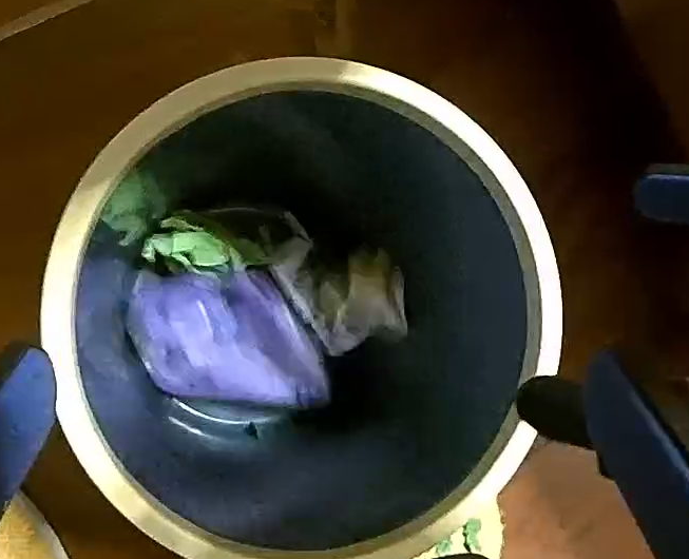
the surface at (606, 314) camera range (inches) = 23.7
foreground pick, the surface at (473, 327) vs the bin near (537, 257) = bin near (537, 257)
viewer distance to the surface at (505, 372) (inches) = 12.9
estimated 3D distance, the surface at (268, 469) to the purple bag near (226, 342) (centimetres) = 10.0
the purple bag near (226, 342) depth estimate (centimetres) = 46.3
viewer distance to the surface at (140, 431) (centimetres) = 34.7
